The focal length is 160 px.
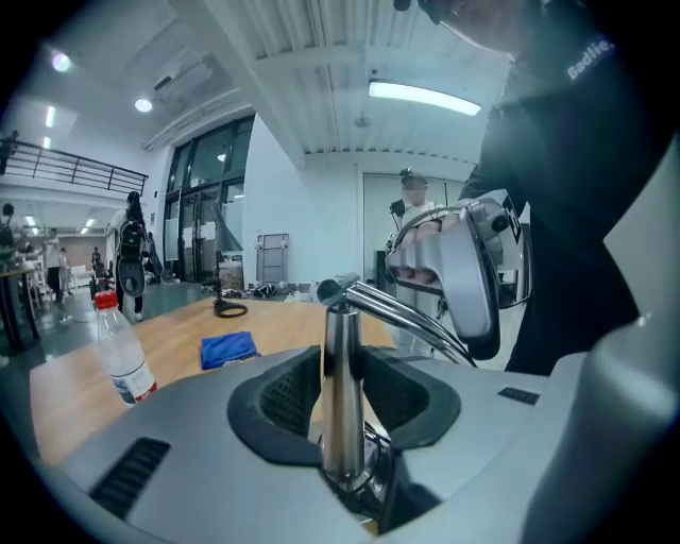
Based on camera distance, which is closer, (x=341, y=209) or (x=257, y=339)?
(x=257, y=339)

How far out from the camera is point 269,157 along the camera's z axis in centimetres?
264.2

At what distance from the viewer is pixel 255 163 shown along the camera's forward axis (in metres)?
2.661

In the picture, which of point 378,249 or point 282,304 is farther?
point 378,249

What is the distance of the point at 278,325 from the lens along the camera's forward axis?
0.566 metres

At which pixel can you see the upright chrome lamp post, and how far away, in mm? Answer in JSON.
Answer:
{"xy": [342, 404], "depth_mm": 96}

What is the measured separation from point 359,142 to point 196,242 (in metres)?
4.309

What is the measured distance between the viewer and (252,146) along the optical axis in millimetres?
2613

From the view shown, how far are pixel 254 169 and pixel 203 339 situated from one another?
3458 mm

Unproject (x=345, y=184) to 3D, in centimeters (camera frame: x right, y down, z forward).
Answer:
(10.9, -155.8, 270.7)

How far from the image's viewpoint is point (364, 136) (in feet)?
6.902

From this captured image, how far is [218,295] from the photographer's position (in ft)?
2.230

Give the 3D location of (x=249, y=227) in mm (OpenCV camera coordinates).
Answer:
(-1759, -817, 2819)

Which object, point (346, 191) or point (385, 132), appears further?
point (346, 191)

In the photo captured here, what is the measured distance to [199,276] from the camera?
328.9cm

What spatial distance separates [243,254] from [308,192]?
5.661 ft

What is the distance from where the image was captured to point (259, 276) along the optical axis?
283.3cm

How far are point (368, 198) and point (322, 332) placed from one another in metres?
2.791
